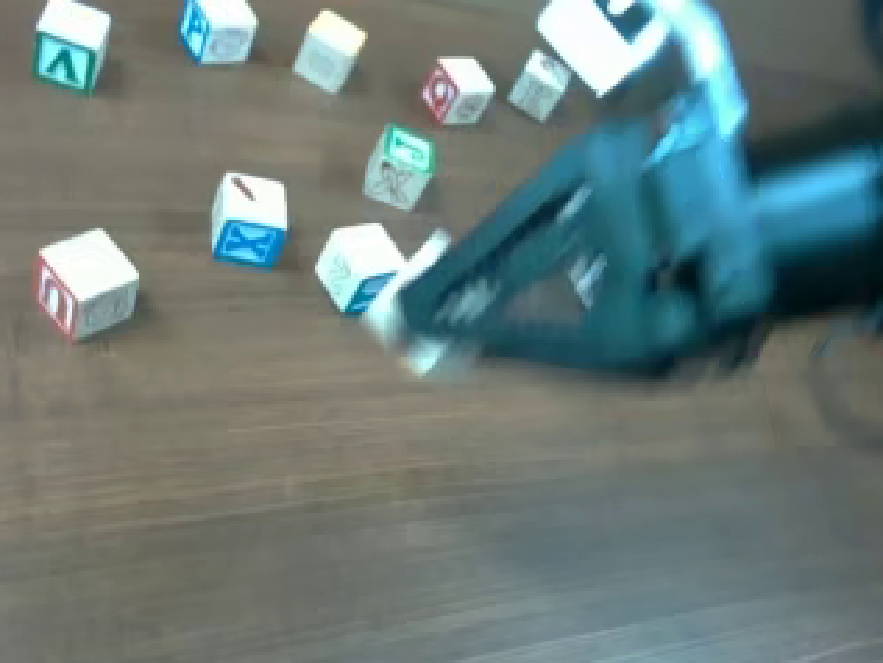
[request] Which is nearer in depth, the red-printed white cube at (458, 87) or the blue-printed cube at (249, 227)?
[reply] blue-printed cube
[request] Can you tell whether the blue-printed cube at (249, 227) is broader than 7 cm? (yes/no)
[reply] no
